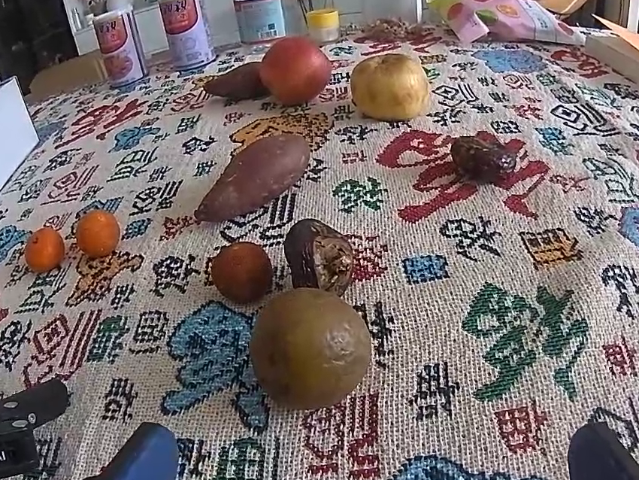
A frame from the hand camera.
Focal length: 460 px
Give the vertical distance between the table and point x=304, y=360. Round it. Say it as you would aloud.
Four centimetres

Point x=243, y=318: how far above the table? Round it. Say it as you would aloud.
Zero centimetres

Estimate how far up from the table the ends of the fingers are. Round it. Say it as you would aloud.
Five centimetres

